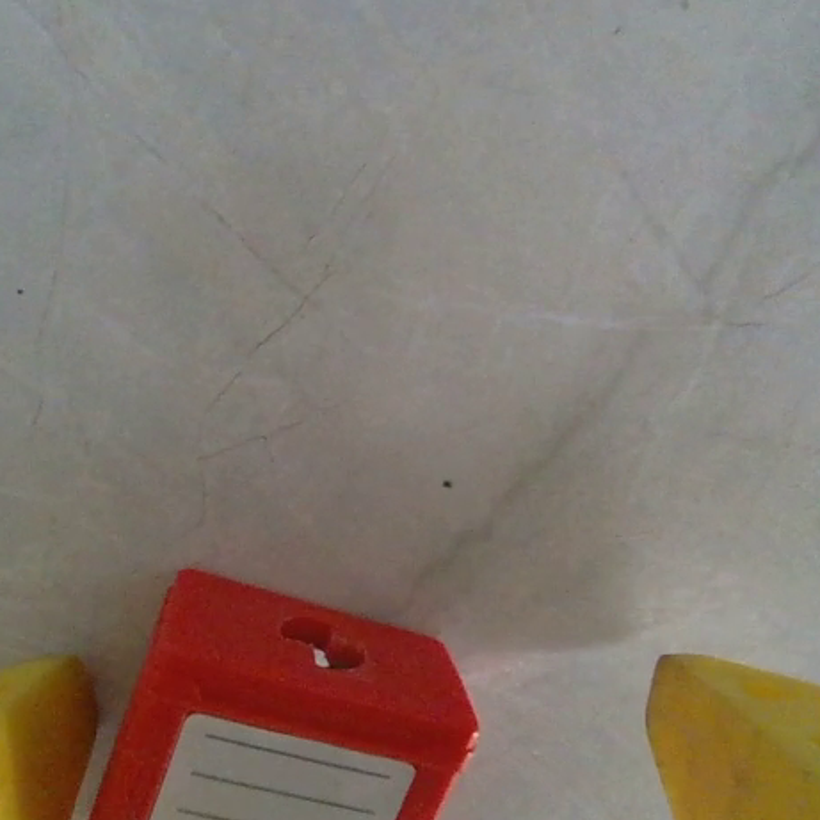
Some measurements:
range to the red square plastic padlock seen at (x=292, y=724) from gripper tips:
0.02 m
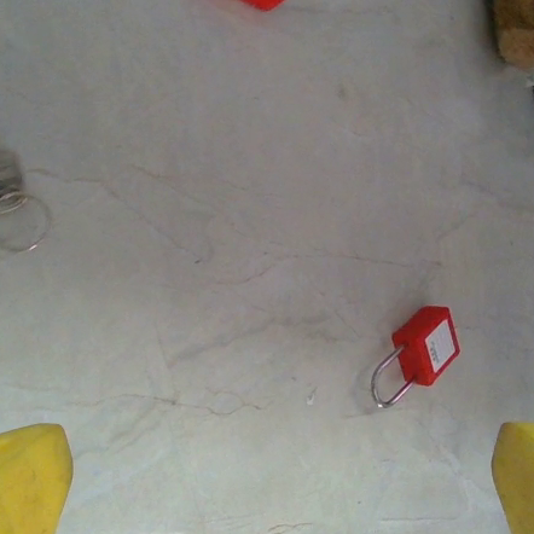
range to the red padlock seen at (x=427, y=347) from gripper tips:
0.24 m
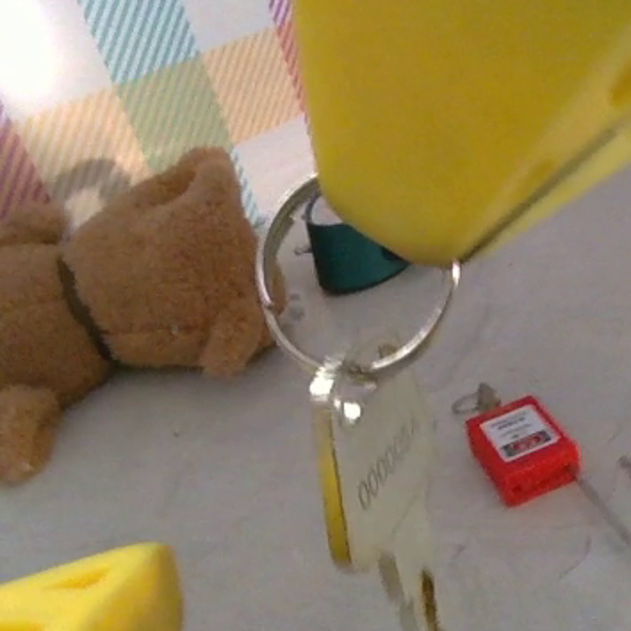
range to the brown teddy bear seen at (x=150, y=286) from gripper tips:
0.37 m
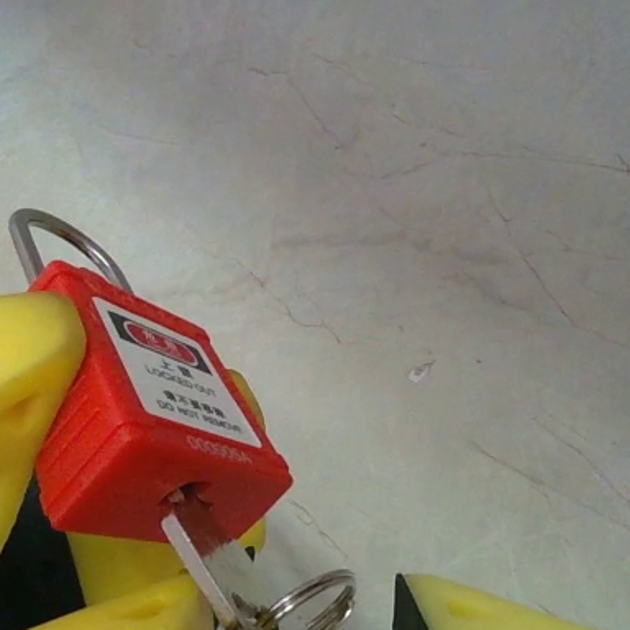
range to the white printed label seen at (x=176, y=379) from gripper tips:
0.04 m
